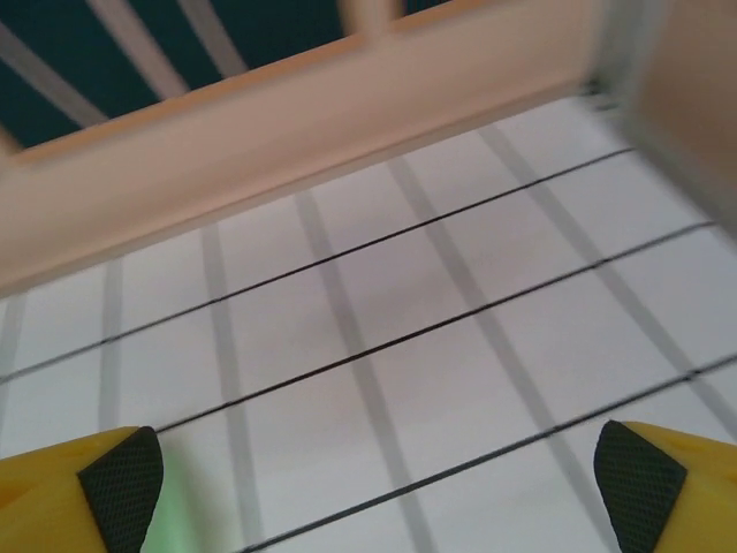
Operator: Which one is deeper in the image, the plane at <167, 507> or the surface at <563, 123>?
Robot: the surface at <563, 123>
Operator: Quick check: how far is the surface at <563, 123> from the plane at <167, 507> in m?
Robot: approx. 0.479 meters
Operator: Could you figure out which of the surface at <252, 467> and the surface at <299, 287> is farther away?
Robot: the surface at <299, 287>
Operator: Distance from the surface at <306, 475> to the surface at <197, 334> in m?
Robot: approx. 0.155 meters
